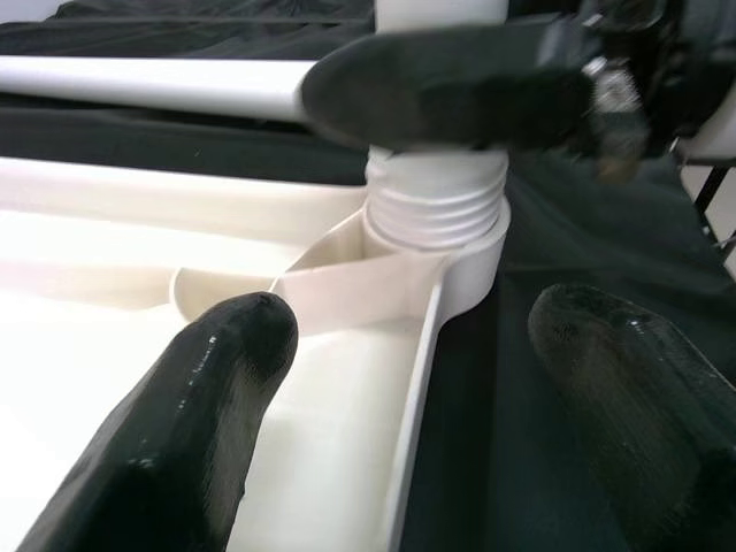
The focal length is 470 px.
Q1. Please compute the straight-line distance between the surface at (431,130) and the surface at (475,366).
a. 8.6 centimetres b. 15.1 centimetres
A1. a. 8.6 centimetres

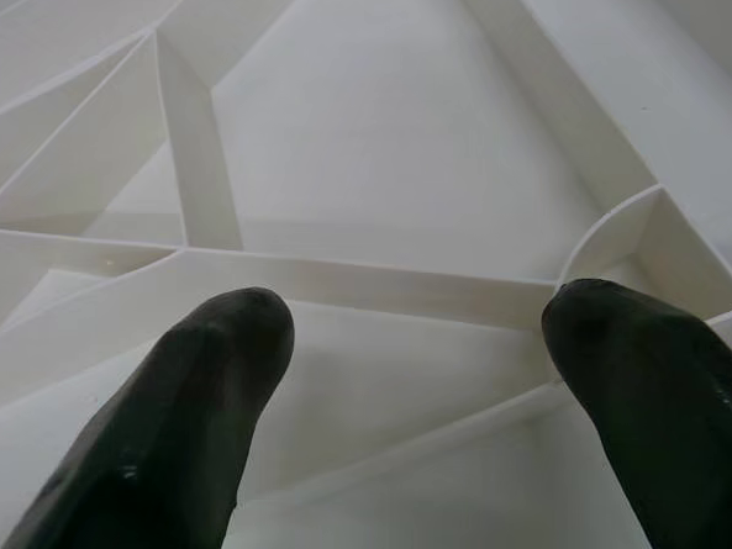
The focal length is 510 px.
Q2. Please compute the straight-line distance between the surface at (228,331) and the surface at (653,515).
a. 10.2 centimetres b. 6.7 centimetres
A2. b. 6.7 centimetres

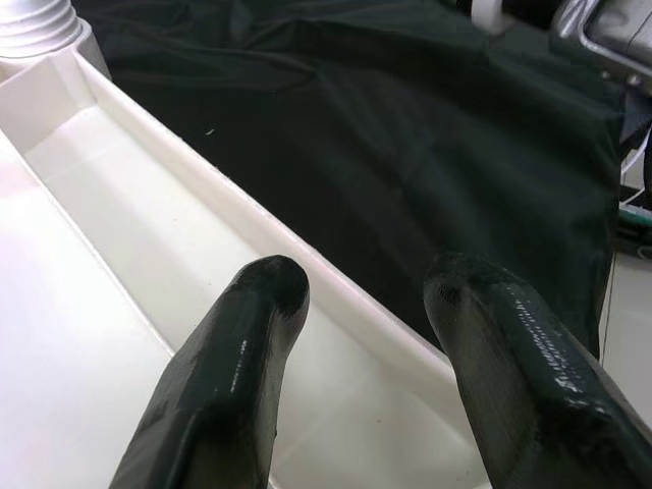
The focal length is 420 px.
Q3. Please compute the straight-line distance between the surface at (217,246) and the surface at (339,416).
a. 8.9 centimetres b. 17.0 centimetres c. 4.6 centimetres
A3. a. 8.9 centimetres

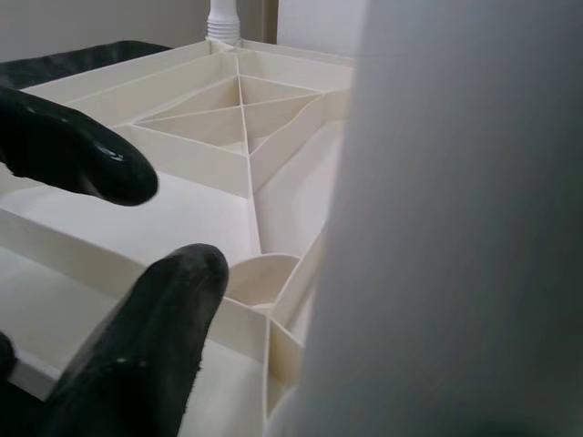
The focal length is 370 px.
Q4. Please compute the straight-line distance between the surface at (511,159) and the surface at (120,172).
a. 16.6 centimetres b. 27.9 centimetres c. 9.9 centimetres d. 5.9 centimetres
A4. c. 9.9 centimetres

